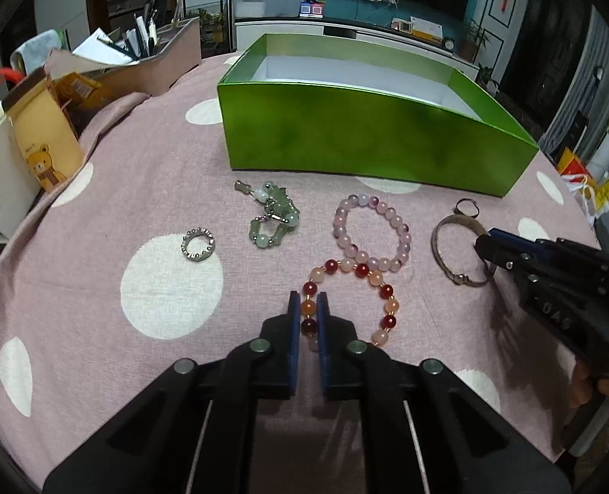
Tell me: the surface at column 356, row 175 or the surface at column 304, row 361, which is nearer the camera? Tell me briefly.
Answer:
The surface at column 304, row 361, by the look of it.
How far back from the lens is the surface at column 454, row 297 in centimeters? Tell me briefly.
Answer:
Depth: 13.7cm.
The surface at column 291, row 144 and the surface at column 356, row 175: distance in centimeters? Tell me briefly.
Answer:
5.9cm
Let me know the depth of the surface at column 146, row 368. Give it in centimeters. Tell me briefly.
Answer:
10.2cm or so.
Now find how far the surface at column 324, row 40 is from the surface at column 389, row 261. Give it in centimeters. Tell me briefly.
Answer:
Around 28.6cm.
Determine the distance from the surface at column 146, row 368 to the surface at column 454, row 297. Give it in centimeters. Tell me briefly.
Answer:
Best guess: 18.9cm.
